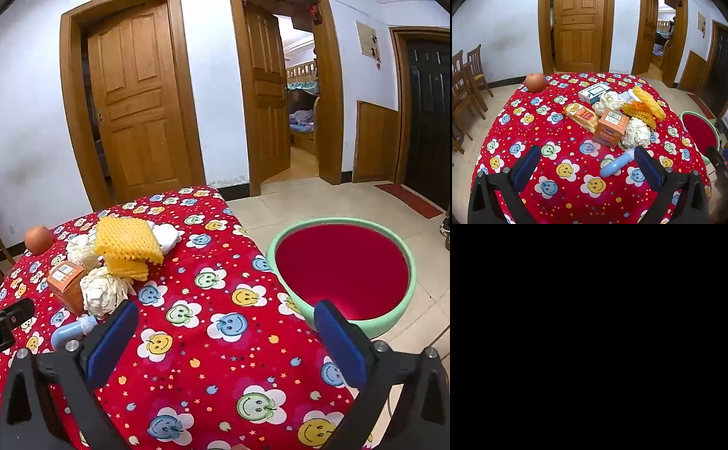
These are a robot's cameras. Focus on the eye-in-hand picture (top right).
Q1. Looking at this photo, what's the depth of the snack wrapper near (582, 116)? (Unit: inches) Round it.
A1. 9 inches.

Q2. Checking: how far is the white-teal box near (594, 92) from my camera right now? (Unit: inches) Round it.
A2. 12 inches.

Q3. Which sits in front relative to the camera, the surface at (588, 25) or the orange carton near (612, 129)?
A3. The orange carton near (612, 129).

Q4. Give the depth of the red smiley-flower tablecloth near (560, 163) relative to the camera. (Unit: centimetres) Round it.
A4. 17 centimetres.

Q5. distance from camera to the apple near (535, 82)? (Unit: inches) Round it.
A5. 13 inches.

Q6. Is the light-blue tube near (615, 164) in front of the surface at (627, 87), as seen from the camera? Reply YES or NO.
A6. YES.

